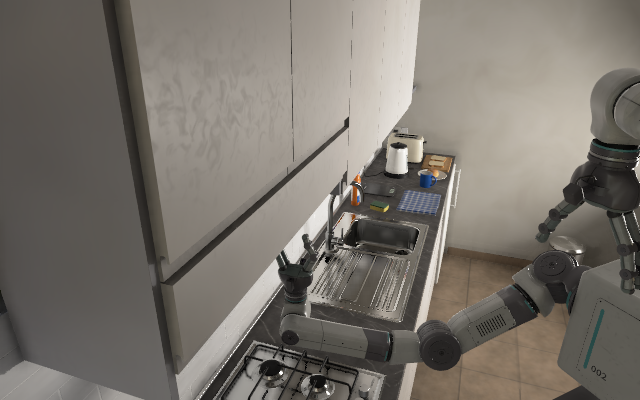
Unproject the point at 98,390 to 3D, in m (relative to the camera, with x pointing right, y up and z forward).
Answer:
(-0.495, -0.426, 1.015)

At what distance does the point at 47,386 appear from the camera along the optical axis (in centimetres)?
87.9

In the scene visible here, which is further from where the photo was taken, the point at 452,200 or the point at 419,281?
the point at 452,200

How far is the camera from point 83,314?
0.706m

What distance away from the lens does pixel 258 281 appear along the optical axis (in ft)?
5.806

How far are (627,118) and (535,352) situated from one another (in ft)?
9.145

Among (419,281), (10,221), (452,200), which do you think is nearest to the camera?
(10,221)

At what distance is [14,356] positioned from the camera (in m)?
0.802

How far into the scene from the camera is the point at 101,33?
1.624 feet

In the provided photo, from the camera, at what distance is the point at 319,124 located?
3.748ft

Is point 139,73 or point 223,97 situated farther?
point 223,97

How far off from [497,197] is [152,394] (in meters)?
3.396

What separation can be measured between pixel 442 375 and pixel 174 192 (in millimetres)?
2528

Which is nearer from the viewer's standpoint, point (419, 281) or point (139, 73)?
point (139, 73)

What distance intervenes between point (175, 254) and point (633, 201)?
2.036 ft

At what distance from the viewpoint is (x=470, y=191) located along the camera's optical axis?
145.89 inches

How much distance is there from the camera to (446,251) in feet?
13.073

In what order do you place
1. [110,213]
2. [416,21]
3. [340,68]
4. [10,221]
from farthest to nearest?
[416,21], [340,68], [10,221], [110,213]

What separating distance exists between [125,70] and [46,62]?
0.098 meters

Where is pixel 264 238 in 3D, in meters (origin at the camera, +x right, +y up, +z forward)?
(-0.112, -0.078, 0.919)

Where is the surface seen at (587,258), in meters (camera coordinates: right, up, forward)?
(2.122, -0.464, 3.602)

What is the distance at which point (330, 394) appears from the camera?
1449 millimetres

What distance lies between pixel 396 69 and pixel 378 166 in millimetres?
1390
